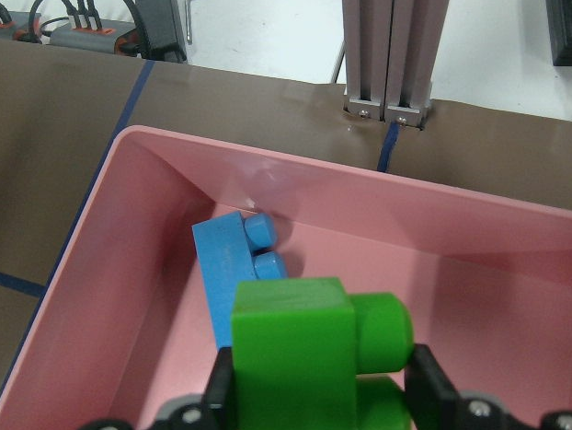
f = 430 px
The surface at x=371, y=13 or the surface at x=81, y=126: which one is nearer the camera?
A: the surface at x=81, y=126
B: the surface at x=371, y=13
B: the surface at x=371, y=13
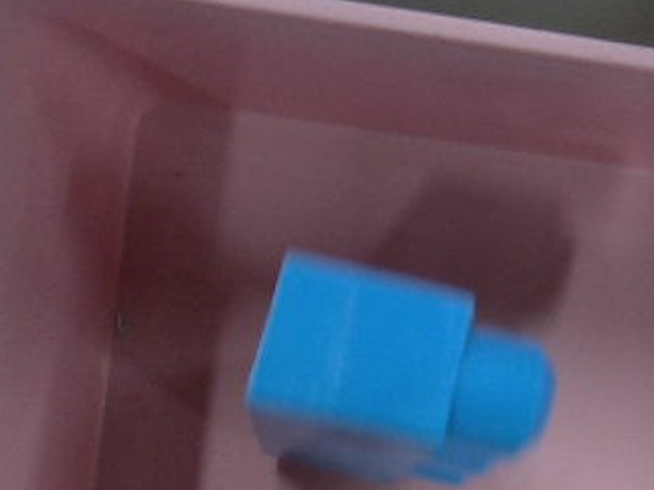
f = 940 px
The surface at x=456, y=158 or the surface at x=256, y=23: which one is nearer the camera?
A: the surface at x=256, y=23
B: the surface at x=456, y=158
A: the surface at x=256, y=23
